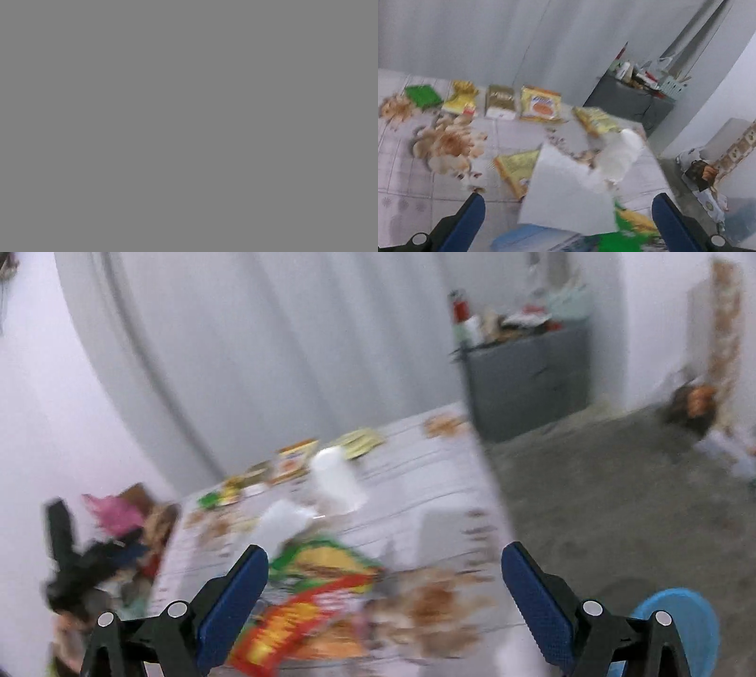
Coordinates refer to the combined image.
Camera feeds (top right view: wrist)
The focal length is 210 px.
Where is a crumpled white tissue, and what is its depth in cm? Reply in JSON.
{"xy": [621, 155], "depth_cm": 36.4}
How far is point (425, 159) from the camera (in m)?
0.253
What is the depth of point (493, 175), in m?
0.291
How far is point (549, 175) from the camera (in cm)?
33.1
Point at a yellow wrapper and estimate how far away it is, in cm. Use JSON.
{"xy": [518, 169], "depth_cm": 30.7}
